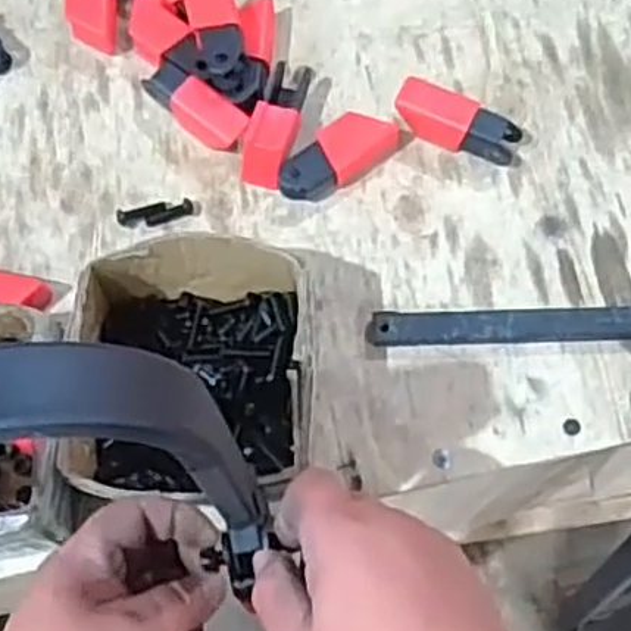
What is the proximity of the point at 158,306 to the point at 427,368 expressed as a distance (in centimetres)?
18.1

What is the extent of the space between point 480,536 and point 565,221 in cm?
72.3

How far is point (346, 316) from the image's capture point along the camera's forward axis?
0.64 meters

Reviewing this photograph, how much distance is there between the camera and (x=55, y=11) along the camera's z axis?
726mm

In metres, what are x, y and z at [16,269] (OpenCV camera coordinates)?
(-0.206, -0.031, 0.660)

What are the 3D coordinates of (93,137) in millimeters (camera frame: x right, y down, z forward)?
(-161, -129, 692)

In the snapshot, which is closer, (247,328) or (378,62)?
(247,328)

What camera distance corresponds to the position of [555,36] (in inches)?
27.94

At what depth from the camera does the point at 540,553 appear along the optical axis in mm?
1315

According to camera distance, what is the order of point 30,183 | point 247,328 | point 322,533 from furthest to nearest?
point 30,183 > point 247,328 > point 322,533

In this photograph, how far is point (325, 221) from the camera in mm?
661

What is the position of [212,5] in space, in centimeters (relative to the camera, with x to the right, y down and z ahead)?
(-7.1, -21.5, 66.1)

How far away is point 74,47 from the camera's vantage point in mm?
716

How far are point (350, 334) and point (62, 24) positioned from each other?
12.97 inches

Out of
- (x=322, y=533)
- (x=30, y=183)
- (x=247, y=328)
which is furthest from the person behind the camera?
(x=30, y=183)

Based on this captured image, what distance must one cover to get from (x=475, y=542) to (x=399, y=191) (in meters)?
0.74

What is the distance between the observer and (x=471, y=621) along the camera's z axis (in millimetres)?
384

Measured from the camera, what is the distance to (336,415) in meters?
0.62

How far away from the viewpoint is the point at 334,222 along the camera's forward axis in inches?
25.98

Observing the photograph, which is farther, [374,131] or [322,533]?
[374,131]

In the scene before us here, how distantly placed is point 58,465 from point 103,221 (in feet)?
0.65

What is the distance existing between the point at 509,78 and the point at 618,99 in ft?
0.26
